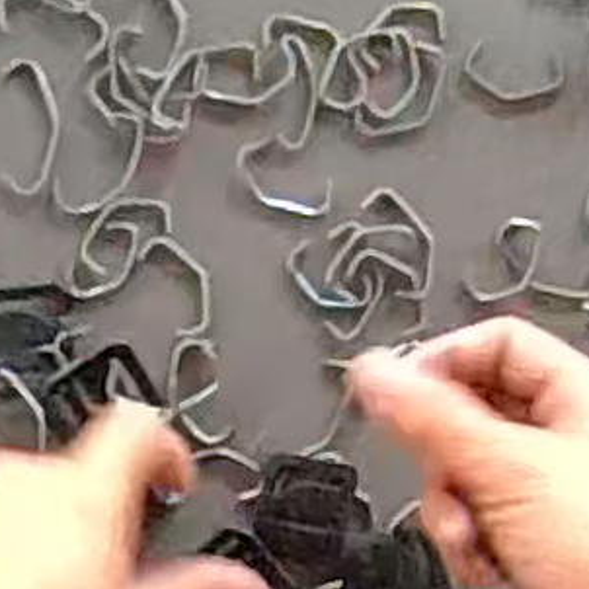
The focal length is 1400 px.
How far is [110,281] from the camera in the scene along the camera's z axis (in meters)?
0.450

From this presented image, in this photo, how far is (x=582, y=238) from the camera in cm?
47.3

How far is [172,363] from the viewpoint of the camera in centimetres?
45.0

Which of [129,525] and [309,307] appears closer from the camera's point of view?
[129,525]

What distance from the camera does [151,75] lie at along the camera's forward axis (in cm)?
45.4

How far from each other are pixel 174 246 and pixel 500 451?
0.139m

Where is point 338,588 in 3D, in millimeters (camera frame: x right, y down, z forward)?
(14, 97, 461)

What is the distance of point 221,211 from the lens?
458mm

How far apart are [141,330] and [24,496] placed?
98 mm

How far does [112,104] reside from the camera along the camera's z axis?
1.481 feet

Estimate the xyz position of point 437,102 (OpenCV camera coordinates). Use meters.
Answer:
(0.048, -0.064, 0.468)

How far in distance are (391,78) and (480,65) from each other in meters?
0.032

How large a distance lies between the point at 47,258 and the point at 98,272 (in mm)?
16

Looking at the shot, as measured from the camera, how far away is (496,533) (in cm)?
36.6

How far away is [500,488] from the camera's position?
1.197 feet

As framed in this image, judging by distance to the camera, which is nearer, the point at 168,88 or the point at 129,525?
the point at 129,525

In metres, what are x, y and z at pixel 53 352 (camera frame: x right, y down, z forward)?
(-0.076, 0.018, 0.442)

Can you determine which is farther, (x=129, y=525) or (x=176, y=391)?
(x=176, y=391)

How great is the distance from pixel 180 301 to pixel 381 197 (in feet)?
0.245

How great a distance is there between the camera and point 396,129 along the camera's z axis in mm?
466

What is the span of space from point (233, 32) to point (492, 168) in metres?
0.097
